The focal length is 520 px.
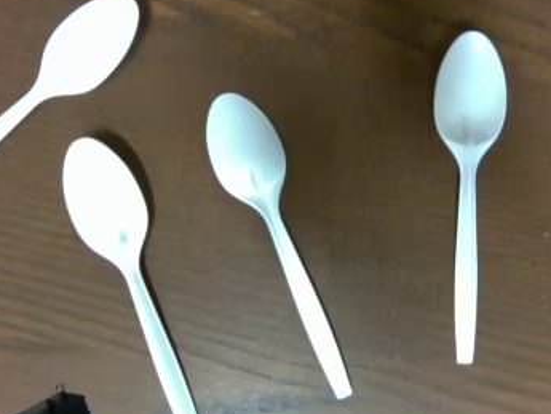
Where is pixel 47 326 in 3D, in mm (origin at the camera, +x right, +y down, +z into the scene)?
(-117, 62, 276)

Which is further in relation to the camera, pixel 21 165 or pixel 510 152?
pixel 21 165

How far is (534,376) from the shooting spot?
0.251 m

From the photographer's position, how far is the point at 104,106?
0.288 metres

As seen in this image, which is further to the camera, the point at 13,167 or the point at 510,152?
the point at 13,167

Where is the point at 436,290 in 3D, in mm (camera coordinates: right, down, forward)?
(84, 43, 261)

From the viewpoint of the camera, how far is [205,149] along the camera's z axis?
0.280 meters

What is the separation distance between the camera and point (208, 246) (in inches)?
10.79

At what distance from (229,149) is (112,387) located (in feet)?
0.446

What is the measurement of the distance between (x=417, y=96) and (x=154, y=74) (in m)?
0.141

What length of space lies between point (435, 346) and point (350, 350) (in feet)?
0.144

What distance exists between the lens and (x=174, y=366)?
267 millimetres

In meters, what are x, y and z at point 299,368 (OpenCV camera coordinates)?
(0.013, 0.083, 0.263)

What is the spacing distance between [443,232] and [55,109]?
0.215m

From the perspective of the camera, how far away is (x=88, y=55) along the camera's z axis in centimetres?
28.2

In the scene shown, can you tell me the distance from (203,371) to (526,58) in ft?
0.781

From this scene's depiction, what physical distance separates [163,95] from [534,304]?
0.735 ft

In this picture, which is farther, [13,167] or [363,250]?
[13,167]

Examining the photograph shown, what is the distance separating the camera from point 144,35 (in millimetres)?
291

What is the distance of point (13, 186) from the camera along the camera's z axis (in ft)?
0.941

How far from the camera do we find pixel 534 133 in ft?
0.873
